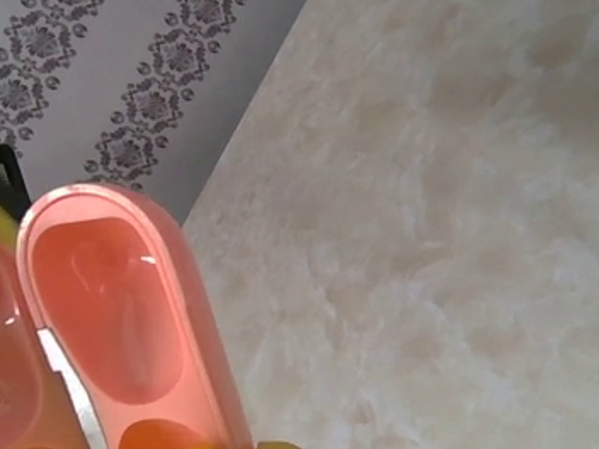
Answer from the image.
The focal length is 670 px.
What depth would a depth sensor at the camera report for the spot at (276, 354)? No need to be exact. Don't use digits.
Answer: Forty-eight centimetres
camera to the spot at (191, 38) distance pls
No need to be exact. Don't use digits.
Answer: Seventy-two centimetres
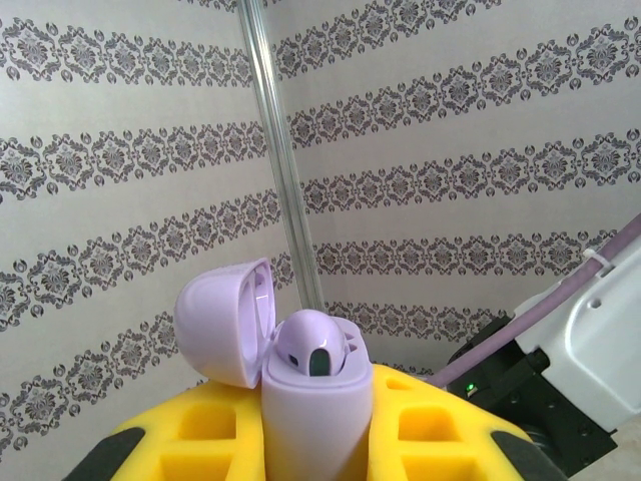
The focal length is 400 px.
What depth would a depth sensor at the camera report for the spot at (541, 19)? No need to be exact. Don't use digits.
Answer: Fifty-two centimetres
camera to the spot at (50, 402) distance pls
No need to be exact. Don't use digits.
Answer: Forty-six centimetres
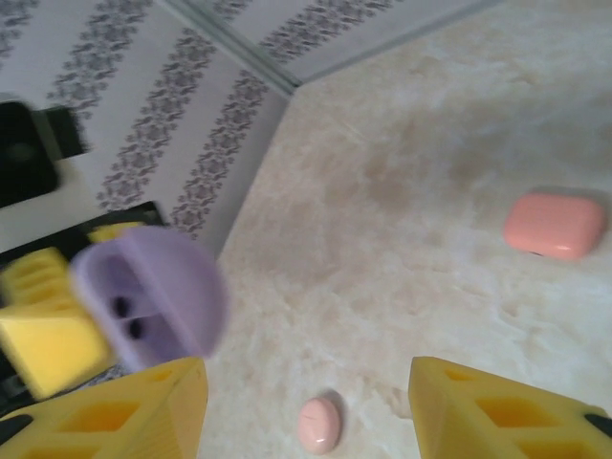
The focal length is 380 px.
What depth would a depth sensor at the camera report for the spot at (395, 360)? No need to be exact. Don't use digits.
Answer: Thirty-three centimetres
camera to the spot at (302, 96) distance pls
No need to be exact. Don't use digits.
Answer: Seventy-five centimetres
